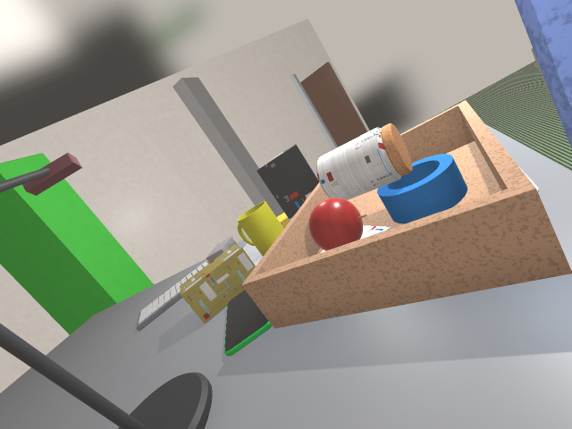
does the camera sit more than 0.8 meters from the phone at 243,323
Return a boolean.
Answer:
false
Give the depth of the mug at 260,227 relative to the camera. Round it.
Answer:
The depth is 0.63 meters.
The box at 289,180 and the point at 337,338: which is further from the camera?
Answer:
The farther one is the box at 289,180.
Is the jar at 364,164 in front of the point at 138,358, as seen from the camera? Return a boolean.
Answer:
true
